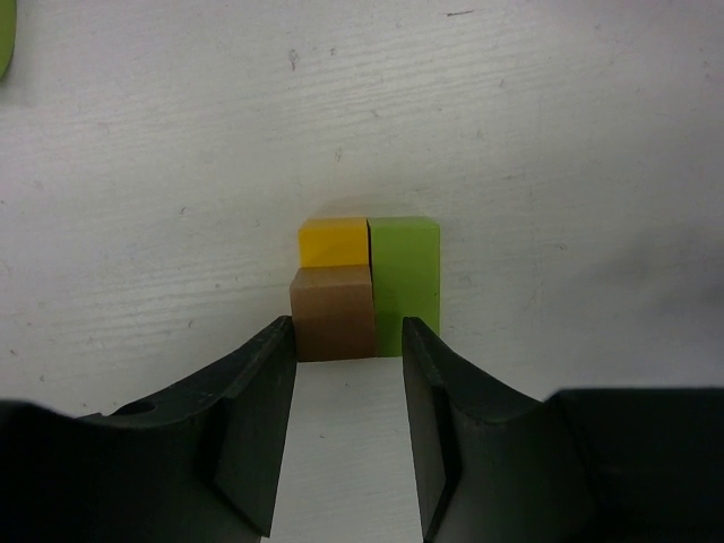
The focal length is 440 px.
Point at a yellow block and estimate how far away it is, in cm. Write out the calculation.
Location: (330, 242)
Opposite edges: (299, 243), (366, 240)
Size in the image = √((366 - 299)² + (243 - 240)²) = 67 px
Real size ≈ 2.4 cm
Distance from the camera = focal length · real size / size in the image = 440 · 2.4 / 67 = 15.8 cm
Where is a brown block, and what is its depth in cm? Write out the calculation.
Location: (333, 308)
Opposite edges: (329, 267), (336, 359)
Size in the image = √((336 - 329)² + (359 - 267)²) = 92 px
Real size ≈ 3.1 cm
Distance from the camera = focal length · real size / size in the image = 440 · 3.1 / 92 = 14.8 cm
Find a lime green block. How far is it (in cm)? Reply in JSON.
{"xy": [403, 242], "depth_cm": 15.4}
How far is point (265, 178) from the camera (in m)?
0.171
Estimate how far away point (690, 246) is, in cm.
18.3
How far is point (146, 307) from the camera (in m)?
0.183
